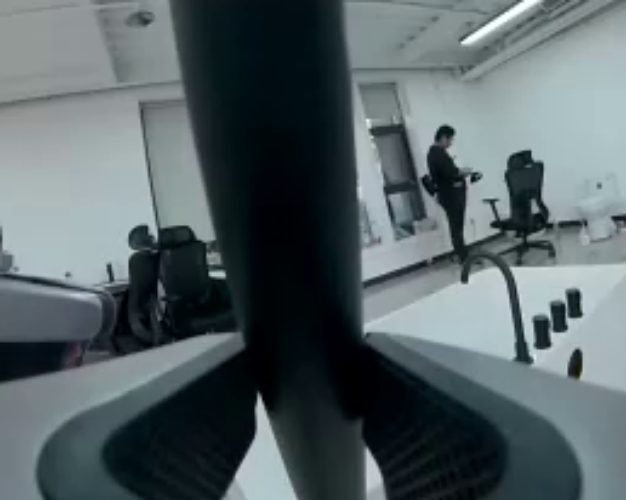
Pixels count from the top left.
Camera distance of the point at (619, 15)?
2.700 m.
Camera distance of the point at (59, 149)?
3.191 m.
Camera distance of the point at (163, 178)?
3.748 m.
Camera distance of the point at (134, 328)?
2.397 m.
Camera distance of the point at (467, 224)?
4.840 m.
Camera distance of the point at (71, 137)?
3.225 m.
